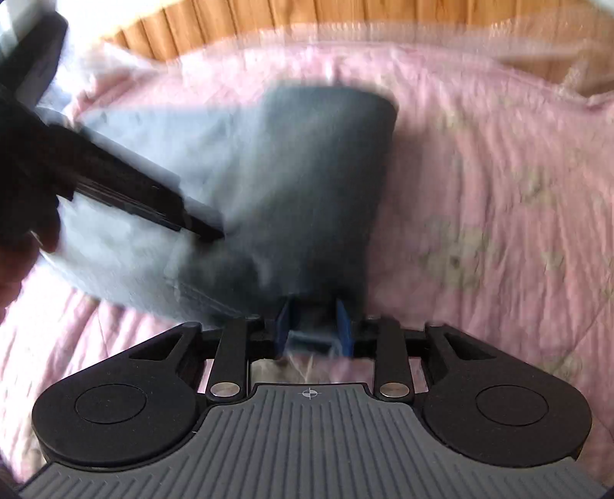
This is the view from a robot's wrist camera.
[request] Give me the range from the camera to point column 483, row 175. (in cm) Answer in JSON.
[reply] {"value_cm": 22.1}
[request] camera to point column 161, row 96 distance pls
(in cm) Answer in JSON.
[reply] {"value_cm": 49.9}
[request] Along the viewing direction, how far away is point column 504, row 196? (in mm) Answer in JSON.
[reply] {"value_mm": 203}
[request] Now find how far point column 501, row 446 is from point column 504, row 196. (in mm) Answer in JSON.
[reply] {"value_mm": 227}
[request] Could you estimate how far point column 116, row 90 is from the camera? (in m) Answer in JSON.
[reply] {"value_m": 0.539}
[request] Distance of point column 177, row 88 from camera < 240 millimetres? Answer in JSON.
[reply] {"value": false}
